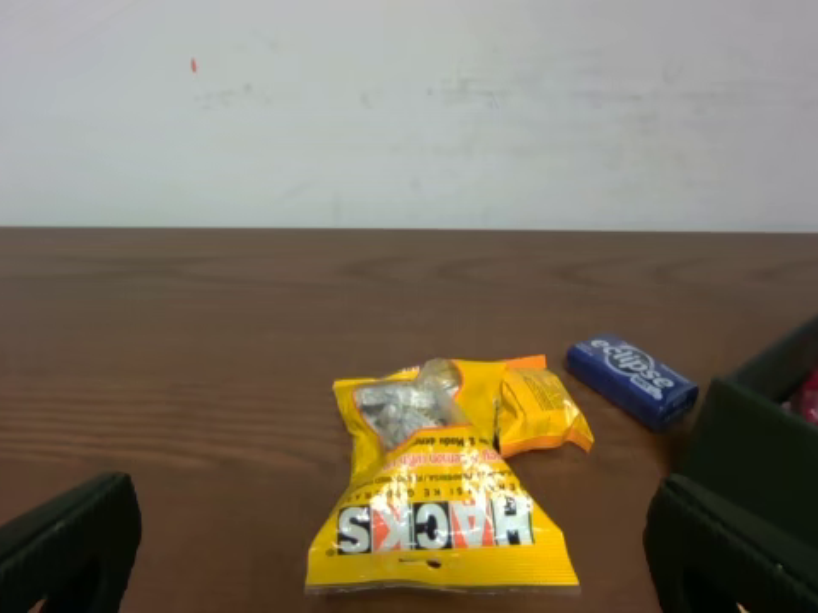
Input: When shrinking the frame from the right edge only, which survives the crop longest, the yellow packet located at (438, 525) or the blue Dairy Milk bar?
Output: the yellow packet
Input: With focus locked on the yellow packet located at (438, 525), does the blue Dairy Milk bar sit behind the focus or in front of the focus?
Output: behind the focus
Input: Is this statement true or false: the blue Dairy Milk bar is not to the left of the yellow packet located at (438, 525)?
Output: true
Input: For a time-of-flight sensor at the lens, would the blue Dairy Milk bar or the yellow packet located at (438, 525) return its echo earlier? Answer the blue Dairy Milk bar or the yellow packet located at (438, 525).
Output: the yellow packet
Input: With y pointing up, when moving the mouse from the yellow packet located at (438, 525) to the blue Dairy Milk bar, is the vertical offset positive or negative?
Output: positive
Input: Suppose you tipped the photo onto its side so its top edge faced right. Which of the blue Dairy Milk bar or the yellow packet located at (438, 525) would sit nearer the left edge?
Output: the yellow packet
